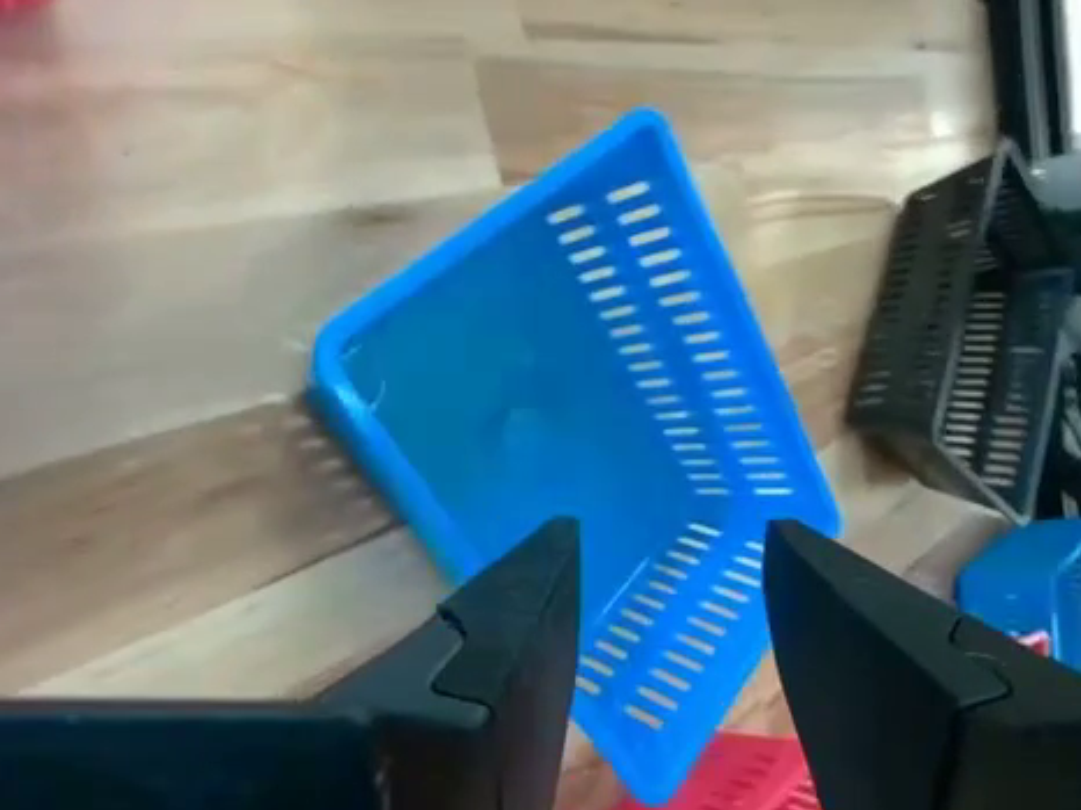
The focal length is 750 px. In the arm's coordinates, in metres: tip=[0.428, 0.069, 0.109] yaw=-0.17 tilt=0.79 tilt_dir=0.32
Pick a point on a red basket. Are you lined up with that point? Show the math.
Red basket: pixel (743, 797)
Going straight down, the gripper lands at: (346, 492)
Offset right in the image ≈ 0.116 m
Offset up in the image ≈ -0.107 m
Image right, in the arm's axes = (cos(yaw), sin(yaw)) = (cos(-0.17), sin(-0.17)) = (0.986, -0.169)
Image up, in the arm's axes = (-sin(yaw), cos(yaw)) = (0.169, 0.986)
Move = offset right · image right + offset up · image up = 0.116 · (0.986, -0.169) + (-0.107) · (0.169, 0.986) = (0.096, -0.125) m
Target = tip + move = (0.428, 0.069) + (0.096, -0.125) = (0.524, -0.056) m
Length of the move = √(0.096² + (-0.125)²) = 0.158 m
Lined up (within 0.02 m)? 0.158 ≥ 0.02, so no
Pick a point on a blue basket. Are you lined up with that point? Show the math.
Blue basket: pixel (548, 384)
Going straight down, the gripper lands at: (346, 492)
Offset right in the image ≈ 0.066 m
Offset up in the image ≈ 0.031 m
Image right, in the arm's axes = (cos(yaw), sin(yaw)) = (cos(-0.17), sin(-0.17)) = (0.986, -0.169)
Image up, in the arm's axes = (-sin(yaw), cos(yaw)) = (0.169, 0.986)
Move = offset right · image right + offset up · image up = 0.066 · (0.986, -0.169) + 0.031 · (0.169, 0.986) = (0.070, 0.019) m
Target = tip + move = (0.428, 0.069) + (0.070, 0.019) = (0.498, 0.088) m
Length of the move = √(0.070² + 0.019²) = 0.073 m
Lined up (within 0.02 m)? 0.073 ≥ 0.02, so no
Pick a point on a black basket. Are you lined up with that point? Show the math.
Black basket: pixel (970, 223)
Going straight down, the gripper lands at: (346, 492)
Offset right in the image ≈ 0.269 m
Offset up in the image ≈ 0.109 m
Image right, in the arm's axes = (cos(yaw), sin(yaw)) = (cos(-0.17), sin(-0.17)) = (0.986, -0.169)
Image up, in the arm's axes = (-sin(yaw), cos(yaw)) = (0.169, 0.986)
Move = offset right · image right + offset up · image up = 0.269 · (0.986, -0.169) + 0.109 · (0.169, 0.986) = (0.284, 0.062) m
Target = tip + move = (0.428, 0.069) + (0.284, 0.062) = (0.712, 0.131) m
Length of the move = √(0.284² + 0.062²) = 0.291 m
Lined up (within 0.02 m)? 0.291 ≥ 0.02, so no
